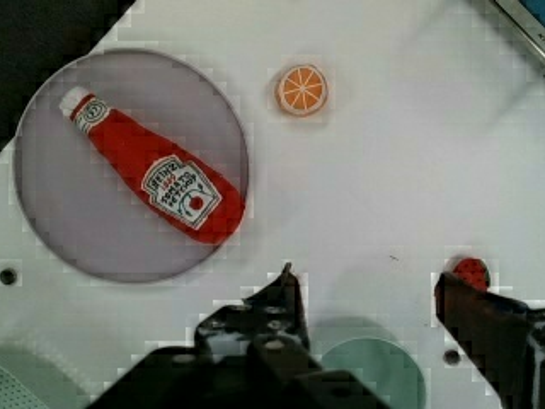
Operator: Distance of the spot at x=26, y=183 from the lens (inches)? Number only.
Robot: 21.1
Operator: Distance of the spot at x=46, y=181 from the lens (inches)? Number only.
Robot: 21.1
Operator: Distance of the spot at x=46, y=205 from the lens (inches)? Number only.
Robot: 21.2
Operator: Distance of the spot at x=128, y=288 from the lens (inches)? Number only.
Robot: 21.5
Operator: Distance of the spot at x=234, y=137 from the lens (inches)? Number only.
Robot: 21.2
